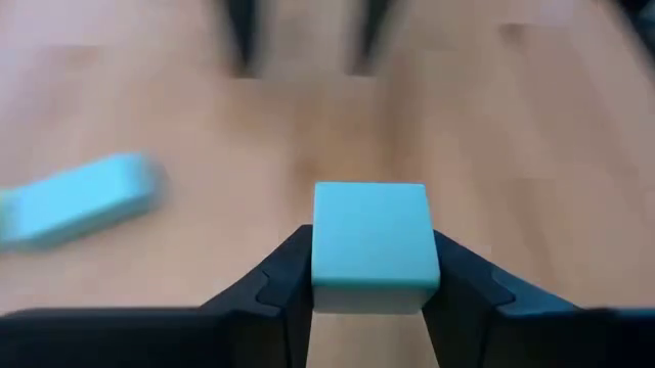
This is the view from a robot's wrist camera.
(1) Need depth of the light blue block near (374, 248) from the camera. Give it in millimeters. Format: JSON
Solution: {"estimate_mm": 81}
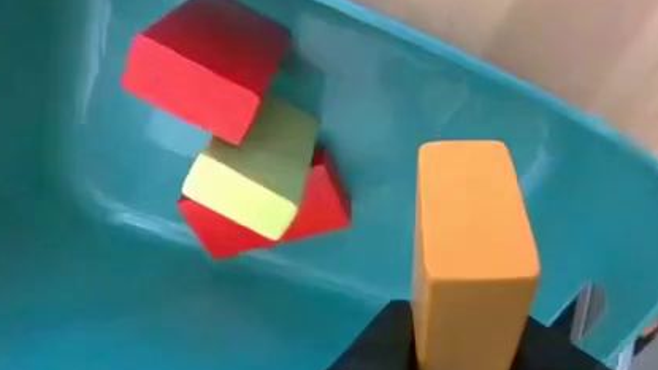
(2) Need depth of the teal bin from the camera. Give it in millimeters. Format: JSON
Solution: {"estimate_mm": 182}
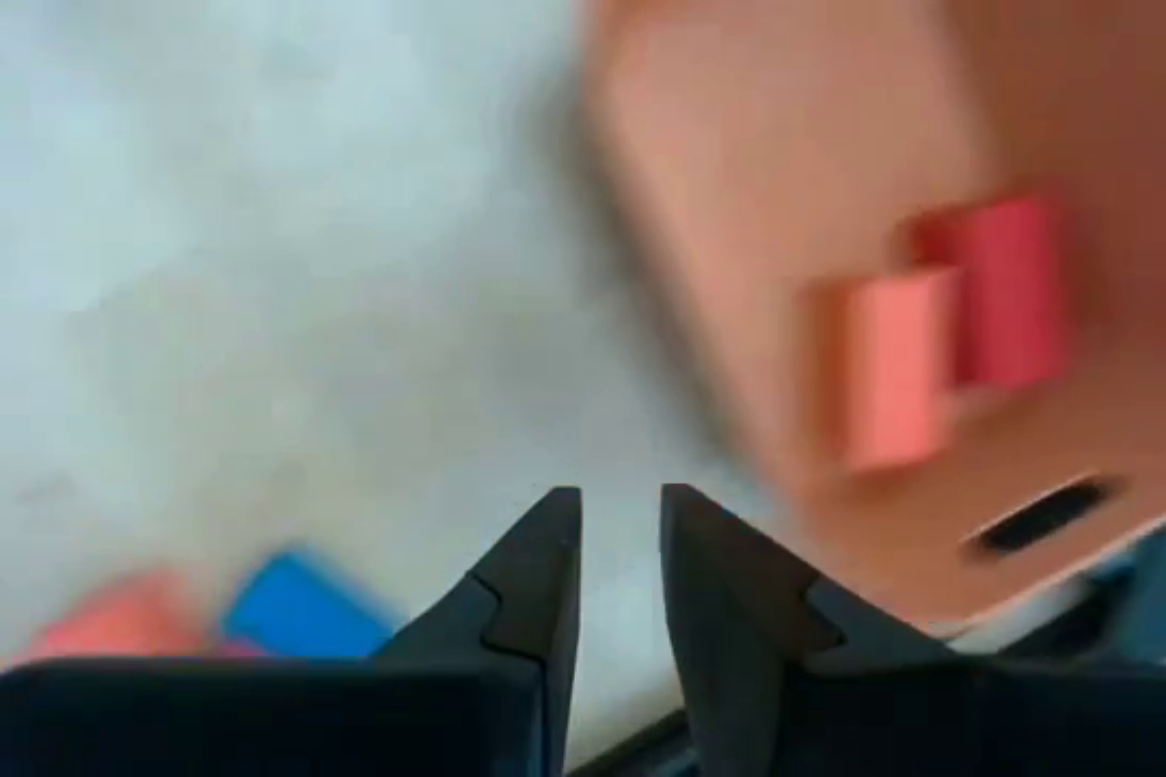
(3) Need depth of the orange block near (897, 374) from the camera. Give it in millimeters. Format: JSON
Solution: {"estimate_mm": 221}
